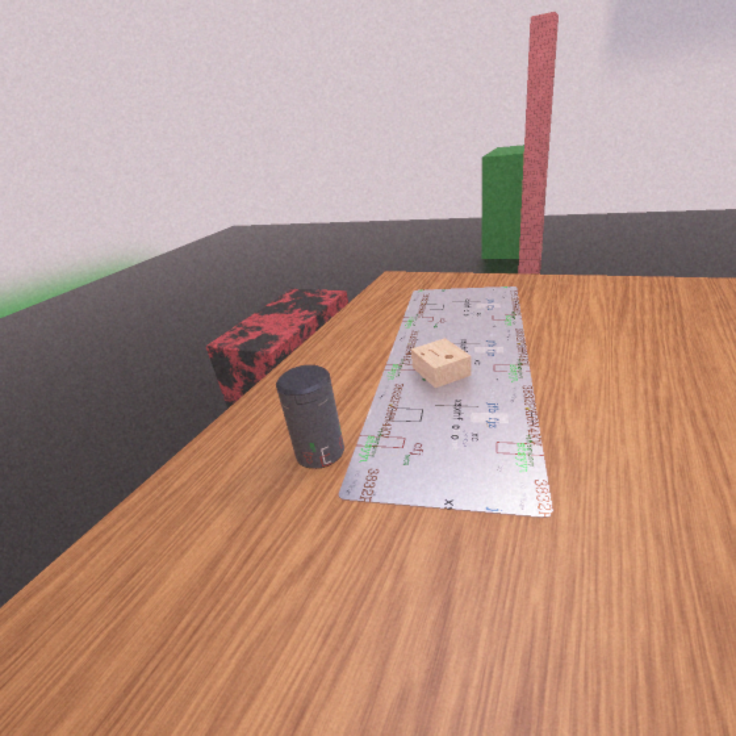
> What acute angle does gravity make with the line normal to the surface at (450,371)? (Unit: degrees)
89°.
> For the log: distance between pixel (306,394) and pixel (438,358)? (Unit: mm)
266 millimetres.
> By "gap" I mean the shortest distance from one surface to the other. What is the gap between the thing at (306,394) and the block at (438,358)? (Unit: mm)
179 millimetres.
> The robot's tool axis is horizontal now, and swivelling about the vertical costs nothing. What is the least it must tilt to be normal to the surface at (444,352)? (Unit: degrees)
88°.
